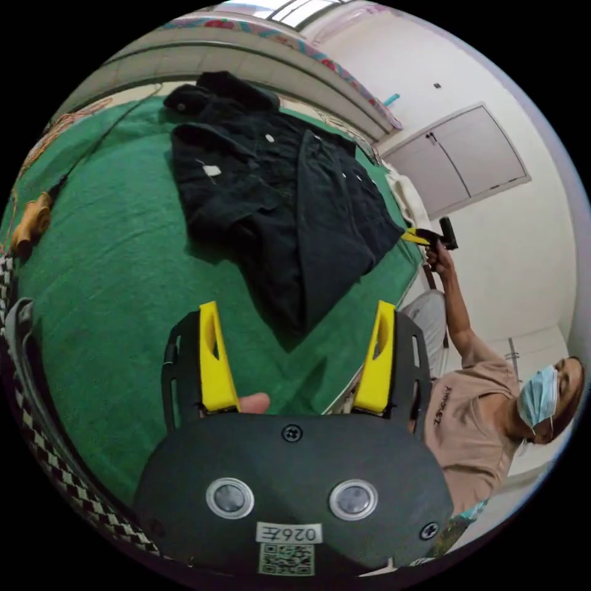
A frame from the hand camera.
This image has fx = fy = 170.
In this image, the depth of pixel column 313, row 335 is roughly 26.5 cm.
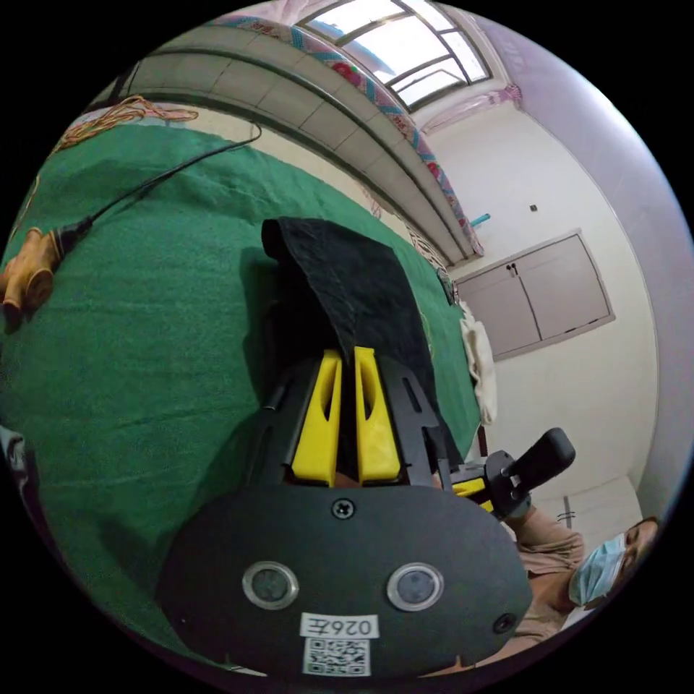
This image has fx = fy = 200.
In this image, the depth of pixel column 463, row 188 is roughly 193.3 cm.
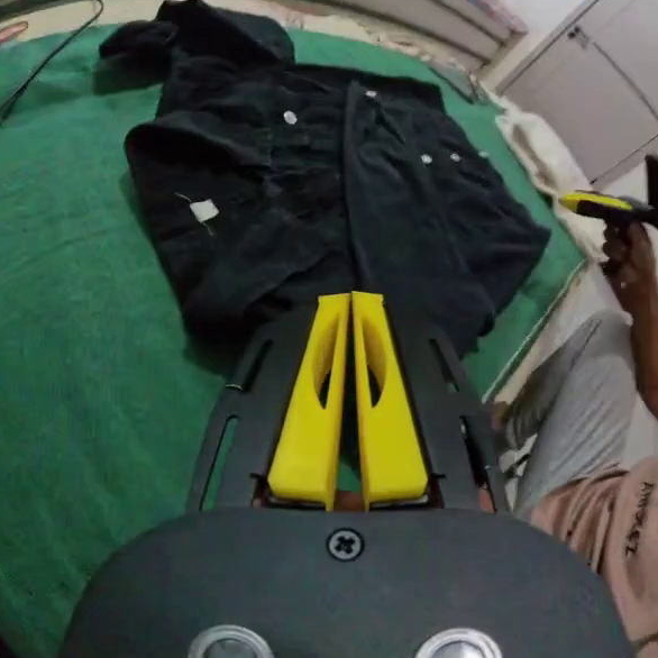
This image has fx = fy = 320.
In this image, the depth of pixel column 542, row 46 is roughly 132.9 cm.
